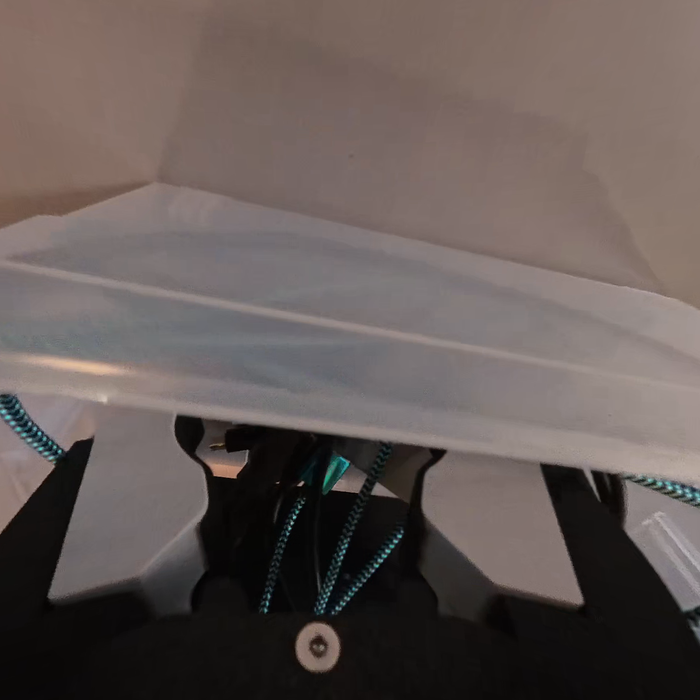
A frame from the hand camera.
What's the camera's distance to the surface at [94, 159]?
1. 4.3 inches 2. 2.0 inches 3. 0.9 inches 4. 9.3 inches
1.
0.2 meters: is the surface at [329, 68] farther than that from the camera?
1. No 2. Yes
1.
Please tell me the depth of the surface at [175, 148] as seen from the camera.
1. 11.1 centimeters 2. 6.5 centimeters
1.
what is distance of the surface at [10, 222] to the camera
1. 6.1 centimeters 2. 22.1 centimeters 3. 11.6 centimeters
3.
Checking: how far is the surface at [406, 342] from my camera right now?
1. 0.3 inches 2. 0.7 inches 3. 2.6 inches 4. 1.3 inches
3.
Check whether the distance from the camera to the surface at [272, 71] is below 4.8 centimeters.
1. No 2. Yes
1.
